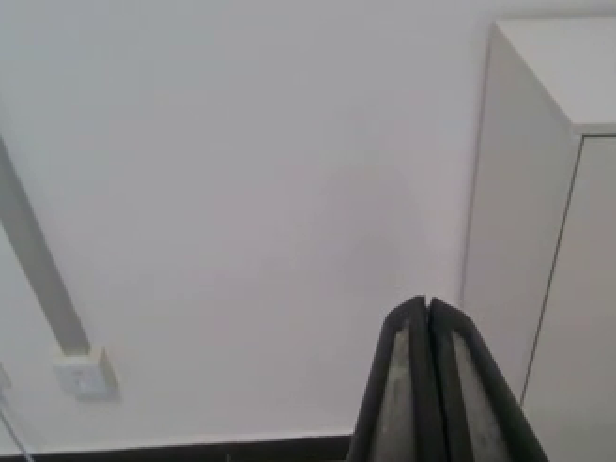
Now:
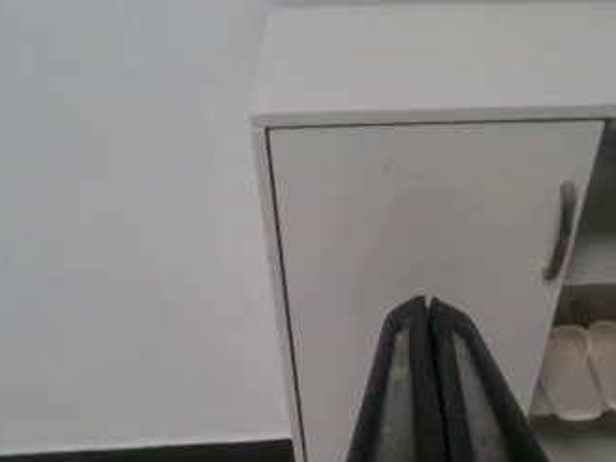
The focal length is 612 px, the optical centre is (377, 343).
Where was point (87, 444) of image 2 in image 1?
[235, 435]
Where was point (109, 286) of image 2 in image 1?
[288, 284]
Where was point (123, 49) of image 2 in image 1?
[346, 60]
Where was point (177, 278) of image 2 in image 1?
[353, 276]
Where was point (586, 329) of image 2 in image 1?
out of view
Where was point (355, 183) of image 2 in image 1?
out of view
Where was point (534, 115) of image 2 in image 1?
out of view
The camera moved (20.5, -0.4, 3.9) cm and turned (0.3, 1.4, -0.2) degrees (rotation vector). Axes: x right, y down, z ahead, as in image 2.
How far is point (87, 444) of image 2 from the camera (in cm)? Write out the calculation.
Match in image 1: (235, 435)
Lens distortion: small
With the camera's turn undone = (235, 435) rotated by (-0.3, -1.4, 0.2) degrees = (219, 438)
Disparity in x = 219 − 87 = 132 px
Pixels from centre = 219 − 377 = -158 px
Depth = (focal length × move right − pixels from centre × move ahead) / disparity = (612 × 20.5 − (-158) × 3.9) / 132 = (12546 − (-616.2)) / 132 = 13162.2 / 132 = 99.7 cm
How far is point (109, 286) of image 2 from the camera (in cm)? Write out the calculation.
Match in image 1: (288, 284)
Lens distortion: small
With the camera's turn undone = (288, 284) rotated by (-0.3, -1.4, 0.2) degrees = (273, 287)
Disparity in x = 273 − 109 = 164 px
Pixels from centre = 273 − 377 = -104 px
Depth = (focal length × move right − pixels from centre × move ahead) / disparity = (612 × 20.5 − (-104) × 3.9) / 164 = (12546 − (-405.6)) / 164 = 12951.6 / 164 = 79.0 cm
